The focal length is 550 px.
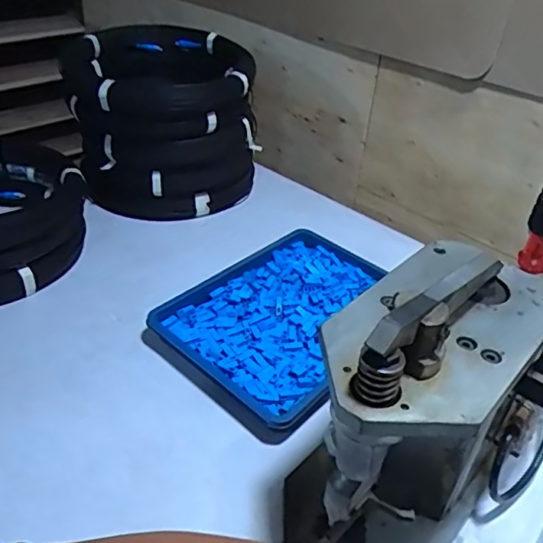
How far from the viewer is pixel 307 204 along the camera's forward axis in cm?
103.0

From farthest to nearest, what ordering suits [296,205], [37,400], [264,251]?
[296,205] → [264,251] → [37,400]

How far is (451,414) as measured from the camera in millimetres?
363

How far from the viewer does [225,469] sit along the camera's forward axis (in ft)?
1.870

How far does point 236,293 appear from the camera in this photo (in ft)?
2.492

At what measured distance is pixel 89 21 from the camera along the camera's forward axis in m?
1.224

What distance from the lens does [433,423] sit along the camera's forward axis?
359mm

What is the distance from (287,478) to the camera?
0.559 meters

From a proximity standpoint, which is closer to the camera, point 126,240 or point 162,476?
point 162,476

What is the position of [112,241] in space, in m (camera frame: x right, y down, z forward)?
(-0.244, -0.046, 0.844)

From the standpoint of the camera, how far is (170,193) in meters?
0.886

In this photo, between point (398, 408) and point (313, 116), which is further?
point (313, 116)

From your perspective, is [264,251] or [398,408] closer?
[398,408]

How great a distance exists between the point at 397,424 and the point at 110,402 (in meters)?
0.381

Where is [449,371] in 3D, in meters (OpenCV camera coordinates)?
(0.129, 0.072, 0.398)

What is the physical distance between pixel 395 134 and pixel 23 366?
718mm

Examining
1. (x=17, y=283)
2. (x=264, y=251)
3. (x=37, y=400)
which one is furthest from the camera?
(x=264, y=251)

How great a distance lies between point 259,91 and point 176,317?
595mm

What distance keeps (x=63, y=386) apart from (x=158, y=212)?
1.185 ft

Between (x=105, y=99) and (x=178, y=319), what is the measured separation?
0.323 metres

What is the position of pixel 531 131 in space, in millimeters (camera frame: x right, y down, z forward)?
(391, -210, 827)

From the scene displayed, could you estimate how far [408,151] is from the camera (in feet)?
3.267

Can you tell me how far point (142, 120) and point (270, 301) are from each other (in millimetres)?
322
